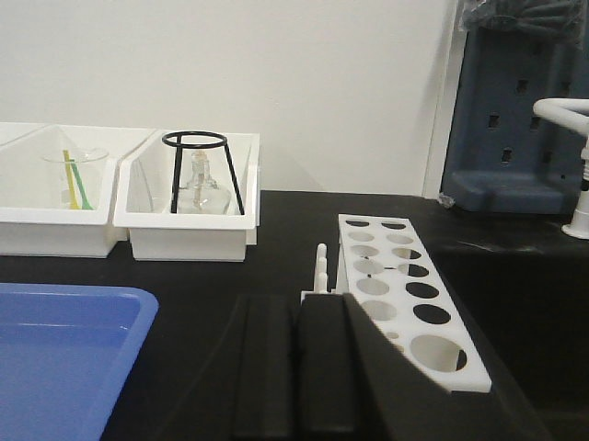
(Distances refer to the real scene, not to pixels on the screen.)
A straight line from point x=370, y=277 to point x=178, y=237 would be 26.8 cm long.
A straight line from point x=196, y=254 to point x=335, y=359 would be 46.6 cm long.
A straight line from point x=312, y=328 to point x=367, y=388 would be 2.3 cm long.
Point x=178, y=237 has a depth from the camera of 52.4 cm.
